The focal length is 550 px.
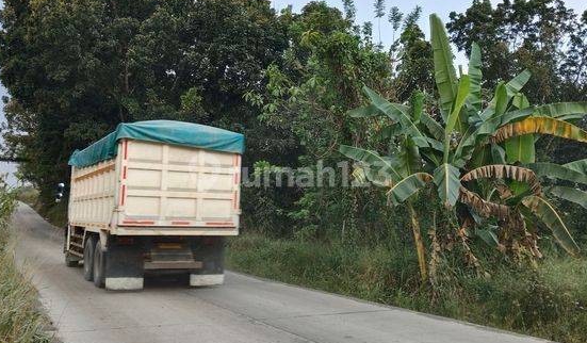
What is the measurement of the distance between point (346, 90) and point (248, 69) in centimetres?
847

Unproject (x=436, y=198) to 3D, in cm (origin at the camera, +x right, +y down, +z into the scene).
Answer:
(263, 50, 1020)

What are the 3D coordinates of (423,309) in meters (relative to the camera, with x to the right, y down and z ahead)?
(2.26, 2.40, 9.64)

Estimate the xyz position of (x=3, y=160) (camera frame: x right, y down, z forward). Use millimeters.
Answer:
(-21424, -825, 40796)

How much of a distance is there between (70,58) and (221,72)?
5503 millimetres

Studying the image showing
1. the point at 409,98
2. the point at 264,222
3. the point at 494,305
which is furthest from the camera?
the point at 264,222

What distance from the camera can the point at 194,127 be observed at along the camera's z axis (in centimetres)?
1090

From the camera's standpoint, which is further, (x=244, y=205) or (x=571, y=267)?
(x=244, y=205)

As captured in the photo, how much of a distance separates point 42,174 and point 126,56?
11308mm

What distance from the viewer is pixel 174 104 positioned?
2156 cm

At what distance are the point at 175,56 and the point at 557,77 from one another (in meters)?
14.4

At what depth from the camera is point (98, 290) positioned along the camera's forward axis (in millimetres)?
10957

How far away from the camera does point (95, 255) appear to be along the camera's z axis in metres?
11.8

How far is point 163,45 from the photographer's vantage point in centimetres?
2044

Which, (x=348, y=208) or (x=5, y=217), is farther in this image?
(x=348, y=208)

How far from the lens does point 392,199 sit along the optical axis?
931 centimetres

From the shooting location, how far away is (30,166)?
37.1 meters

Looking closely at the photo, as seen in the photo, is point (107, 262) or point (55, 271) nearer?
point (107, 262)

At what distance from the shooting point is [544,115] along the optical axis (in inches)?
389

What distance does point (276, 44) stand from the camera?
21.3 metres

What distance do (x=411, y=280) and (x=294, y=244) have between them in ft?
16.9

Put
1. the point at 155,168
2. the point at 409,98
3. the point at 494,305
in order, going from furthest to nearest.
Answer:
the point at 409,98 > the point at 155,168 > the point at 494,305

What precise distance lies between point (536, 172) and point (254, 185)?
10653mm
